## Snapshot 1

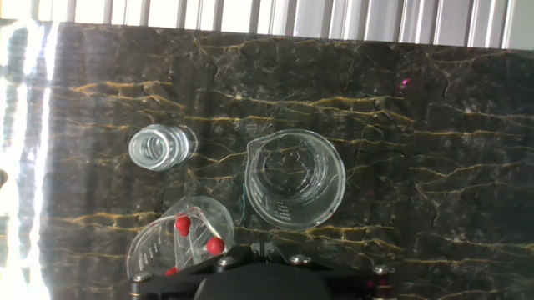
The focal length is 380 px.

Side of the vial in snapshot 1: left.
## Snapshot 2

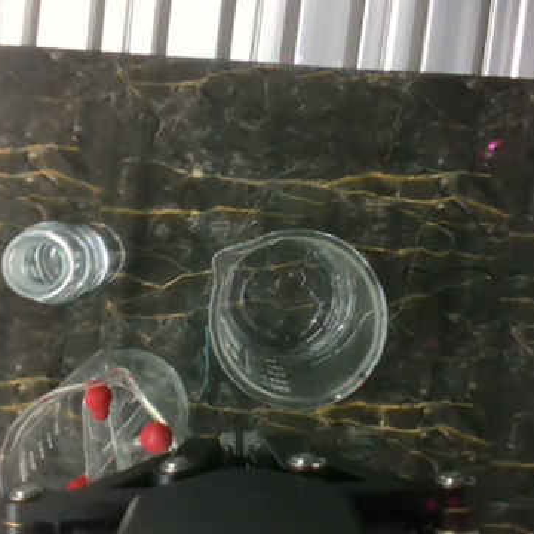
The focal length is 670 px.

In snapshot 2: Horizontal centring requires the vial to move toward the right.
